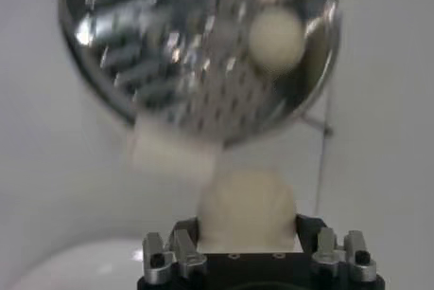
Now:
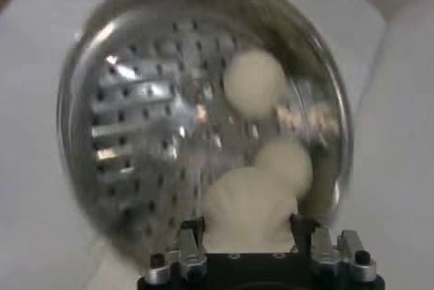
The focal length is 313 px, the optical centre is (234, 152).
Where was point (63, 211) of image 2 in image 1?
[91, 144]
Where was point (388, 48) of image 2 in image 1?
out of view
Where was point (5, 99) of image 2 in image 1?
[3, 54]
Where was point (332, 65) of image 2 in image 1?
out of view
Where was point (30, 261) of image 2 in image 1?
[78, 192]
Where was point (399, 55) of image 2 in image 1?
out of view
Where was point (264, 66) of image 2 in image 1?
out of view
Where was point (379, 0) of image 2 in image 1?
out of view
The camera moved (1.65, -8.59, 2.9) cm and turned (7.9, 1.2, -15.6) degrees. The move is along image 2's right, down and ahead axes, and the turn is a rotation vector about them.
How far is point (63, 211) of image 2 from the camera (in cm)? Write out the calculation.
Same point in image 1: (91, 144)
Lens distortion: small
Corrected for the turn = (91, 144) rotated by (-7.9, -1.2, 15.6) degrees = (85, 147)
Parallax in y = 147 - 211 = -64 px
Pixels from centre = 147 - 152 = -5 px
Depth = (focal length × move down - pixels from centre × move ahead) / parallax = (313 × (-8.59) - (-5) × 2.9) / (-64) = (-2688.67 - (-14.5)) / (-64) = -2674.17 / (-64) = 41.8 cm
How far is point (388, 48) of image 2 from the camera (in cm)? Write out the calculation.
Same point in image 1: out of view, so can't triangulate
Estimated depth ≈ 70.4 cm
